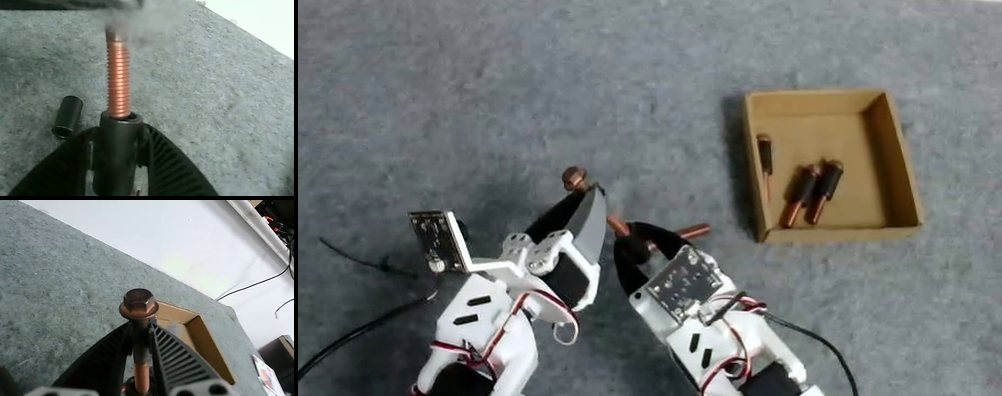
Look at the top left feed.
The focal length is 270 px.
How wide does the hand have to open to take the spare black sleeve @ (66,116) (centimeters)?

1.8 cm

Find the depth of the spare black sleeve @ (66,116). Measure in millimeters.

211 mm

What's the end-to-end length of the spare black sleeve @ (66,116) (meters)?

0.037 m

